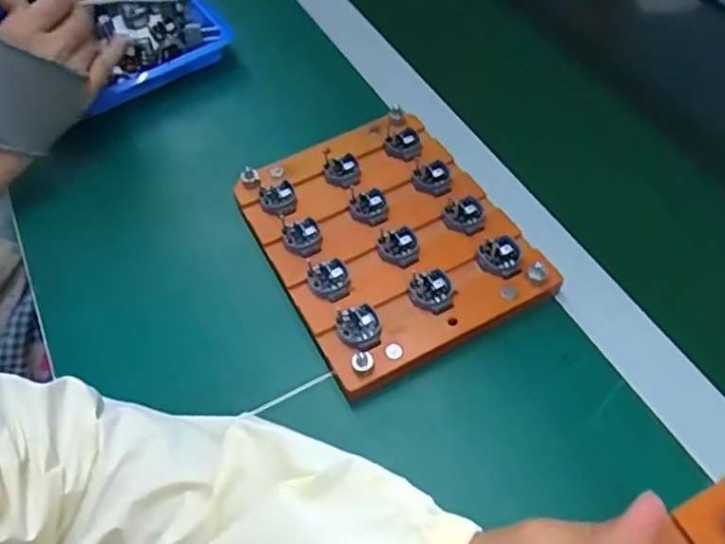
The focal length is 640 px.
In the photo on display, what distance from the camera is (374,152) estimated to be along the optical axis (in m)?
0.473

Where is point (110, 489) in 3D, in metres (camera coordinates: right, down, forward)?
(-0.114, 0.098, 0.287)

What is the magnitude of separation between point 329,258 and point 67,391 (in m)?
0.171

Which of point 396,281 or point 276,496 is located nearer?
point 276,496

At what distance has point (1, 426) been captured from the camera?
0.261m

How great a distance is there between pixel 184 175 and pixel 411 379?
0.241 m

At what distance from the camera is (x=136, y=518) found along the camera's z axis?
0.930ft

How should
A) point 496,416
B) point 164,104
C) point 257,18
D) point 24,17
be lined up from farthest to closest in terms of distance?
point 164,104 > point 257,18 > point 24,17 > point 496,416

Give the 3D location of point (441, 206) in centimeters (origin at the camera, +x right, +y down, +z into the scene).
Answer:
(5.3, -4.4, 43.0)

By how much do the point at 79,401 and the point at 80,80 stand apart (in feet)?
0.853

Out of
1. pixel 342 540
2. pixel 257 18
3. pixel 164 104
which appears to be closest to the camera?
pixel 342 540

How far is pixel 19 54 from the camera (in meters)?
0.426

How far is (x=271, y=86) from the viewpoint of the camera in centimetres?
58.0

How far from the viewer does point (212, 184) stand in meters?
0.473

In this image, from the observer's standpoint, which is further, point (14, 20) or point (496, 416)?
point (14, 20)

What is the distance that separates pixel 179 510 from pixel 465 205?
0.254 meters

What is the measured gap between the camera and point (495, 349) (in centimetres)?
38.5

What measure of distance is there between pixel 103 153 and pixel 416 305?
0.939 feet

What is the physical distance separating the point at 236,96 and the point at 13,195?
0.203 metres

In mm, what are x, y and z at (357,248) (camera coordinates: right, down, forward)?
(-3, -15, 416)

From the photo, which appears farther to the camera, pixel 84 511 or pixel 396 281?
pixel 396 281

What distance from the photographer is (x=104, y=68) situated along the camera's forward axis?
50.5 cm

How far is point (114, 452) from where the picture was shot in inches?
11.57
